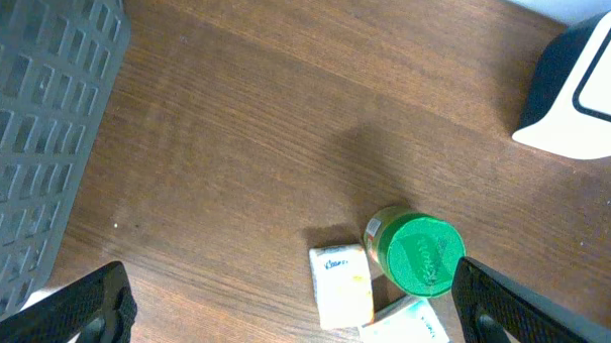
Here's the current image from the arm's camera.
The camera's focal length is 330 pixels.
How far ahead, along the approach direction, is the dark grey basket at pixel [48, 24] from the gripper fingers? 0.164 m
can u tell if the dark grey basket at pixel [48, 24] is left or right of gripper left
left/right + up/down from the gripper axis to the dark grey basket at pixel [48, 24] 0.163 m left and 0.059 m up
